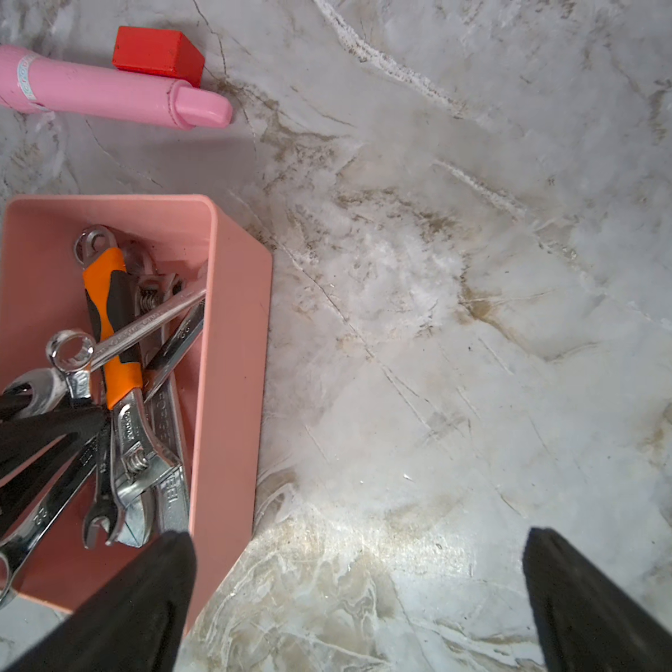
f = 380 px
Determine the displacement, expressed in the gripper frame, that brings the fingertips to the storage box located at <184, 229>.
Answer:
Left: 12.3 centimetres, up: 3.2 centimetres, forward: 19.7 centimetres
Does the TCP fall short of the red block located at <150, 50> after 60 centimetres along its heading? (Y/N)
Answer:
N
Left or right: where is the red block located at <150, 50> relative to the jaws?
Answer:
Left
